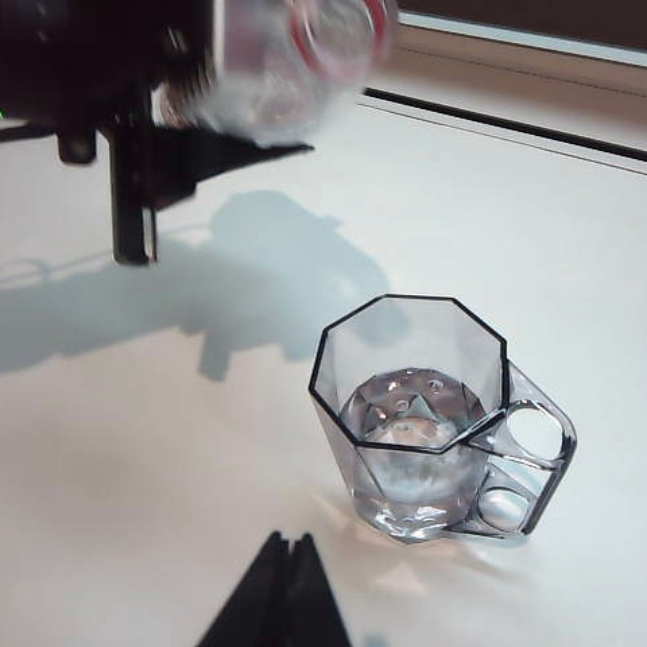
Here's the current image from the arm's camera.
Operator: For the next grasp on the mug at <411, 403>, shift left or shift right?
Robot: Right
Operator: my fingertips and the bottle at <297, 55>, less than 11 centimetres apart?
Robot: No
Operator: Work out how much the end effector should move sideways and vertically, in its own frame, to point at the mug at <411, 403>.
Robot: Right: 3.6 centimetres / down: 11.9 centimetres
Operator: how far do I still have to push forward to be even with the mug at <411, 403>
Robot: Approx. 18.5 centimetres
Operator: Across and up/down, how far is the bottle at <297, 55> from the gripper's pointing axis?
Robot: Left: 1.1 centimetres / up: 5.2 centimetres
